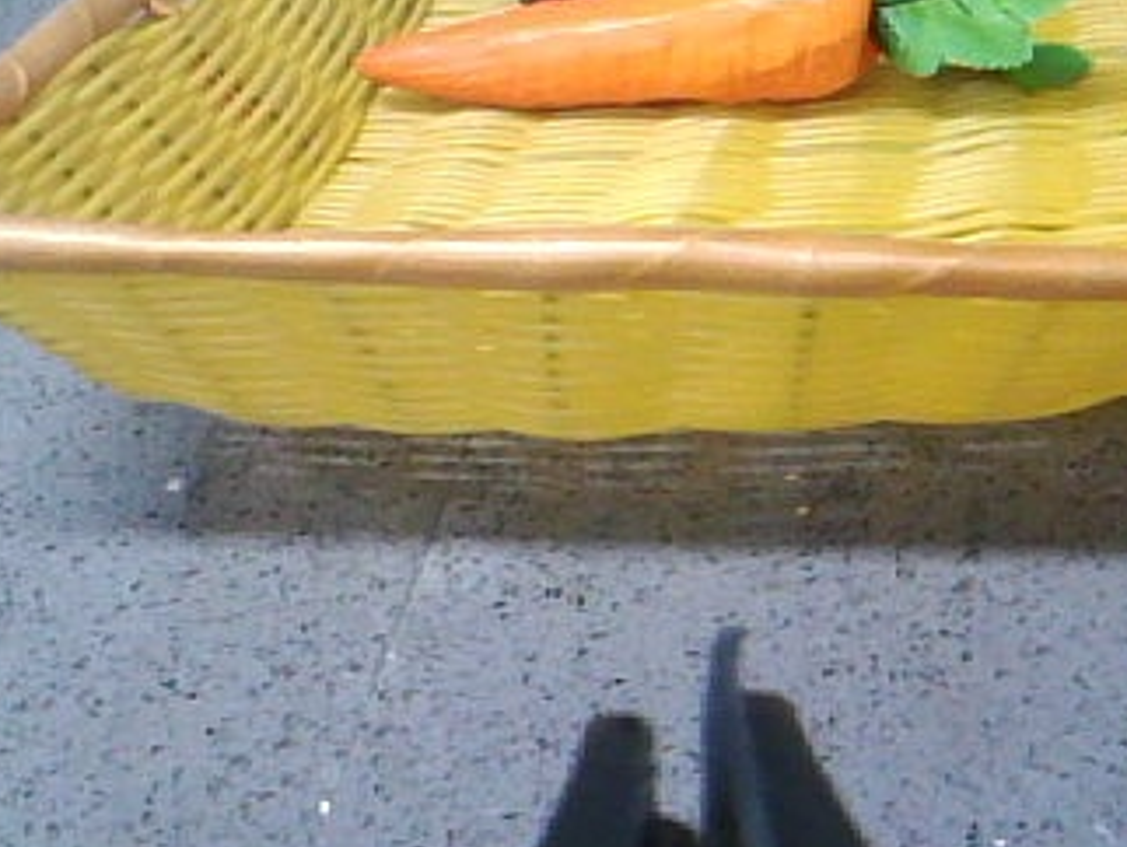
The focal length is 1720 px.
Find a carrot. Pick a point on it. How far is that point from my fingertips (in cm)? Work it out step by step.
Where the fingertips would meet: at (704, 842), depth ≈ 11.7 cm
Carrot: at (768, 22), depth ≈ 44.1 cm
Ahead = object depth − fingertip depth = 44.1 − 11.7 = 32.4 cm
Right of the fingertips ≈ 2.5 cm
Down from the fingertips ≈ -12.1 cm
Total distance = √(ahead² + right² + down²) = √(32.4² + 2.5² + (-12.1)²) = 34.7 cm
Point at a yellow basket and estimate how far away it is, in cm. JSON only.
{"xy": [526, 295], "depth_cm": 29.4}
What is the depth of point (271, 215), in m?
0.428
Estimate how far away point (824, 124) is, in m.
0.455
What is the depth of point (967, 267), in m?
0.280
